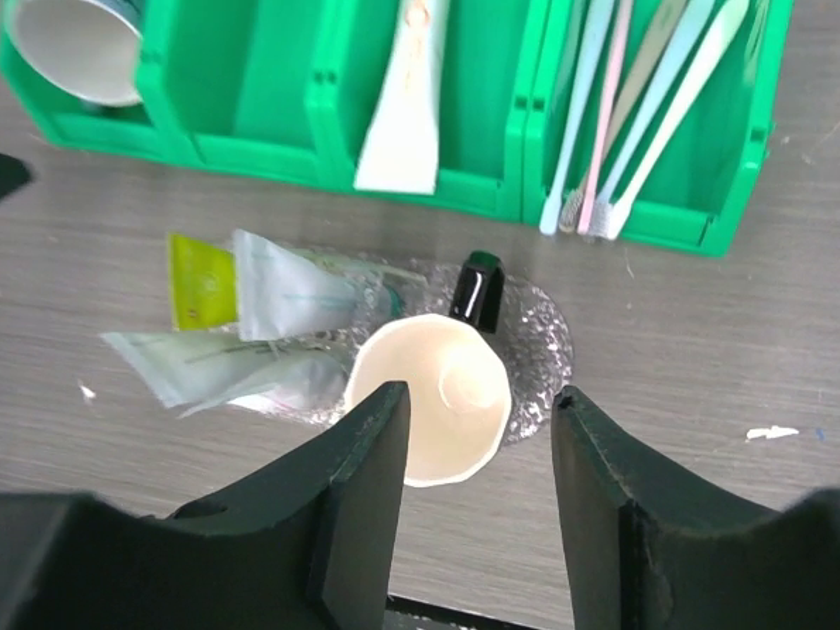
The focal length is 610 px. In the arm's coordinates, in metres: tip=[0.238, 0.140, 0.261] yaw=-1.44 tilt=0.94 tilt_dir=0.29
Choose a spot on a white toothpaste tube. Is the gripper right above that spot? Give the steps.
White toothpaste tube: at (397, 161)
Where the gripper would land: (566, 370)
Error right in the image ≈ -0.095 m
Error up in the image ≈ 0.127 m
Image right, in the arm's axes = (cos(yaw), sin(yaw)) = (cos(-1.44), sin(-1.44)) = (0.130, -0.991)
Image up, in the arm's axes = (-sin(yaw), cos(yaw)) = (0.991, 0.130)
Move = error right × image right + error up × image up = -0.095 × (0.130, -0.991) + 0.127 × (0.991, 0.130) = (0.114, 0.111) m
New position = tip + move = (0.238, 0.140) + (0.114, 0.111) = (0.352, 0.251) m
Distance to move = √(0.114² + 0.111²) = 0.159 m
Lined up (within 0.02 m)? 0.159 ≥ 0.02, so no
